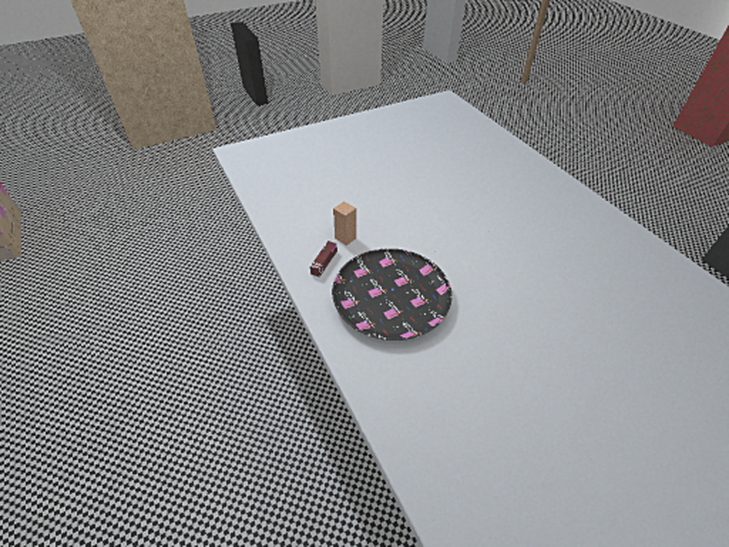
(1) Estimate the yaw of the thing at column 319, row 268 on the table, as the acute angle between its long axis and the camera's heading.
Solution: 23 deg
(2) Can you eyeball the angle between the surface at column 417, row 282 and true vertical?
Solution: 90 deg
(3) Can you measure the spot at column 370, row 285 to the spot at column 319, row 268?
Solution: 0.128 m
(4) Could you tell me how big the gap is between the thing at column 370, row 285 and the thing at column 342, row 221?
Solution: 0.064 m
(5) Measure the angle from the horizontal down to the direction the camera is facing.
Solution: 47 deg
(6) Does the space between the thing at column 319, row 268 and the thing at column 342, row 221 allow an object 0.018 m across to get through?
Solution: yes
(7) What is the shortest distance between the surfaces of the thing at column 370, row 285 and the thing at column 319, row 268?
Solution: 0.043 m
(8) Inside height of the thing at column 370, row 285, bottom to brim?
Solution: 0.018 m
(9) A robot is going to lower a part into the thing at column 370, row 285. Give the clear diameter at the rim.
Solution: 0.265 m
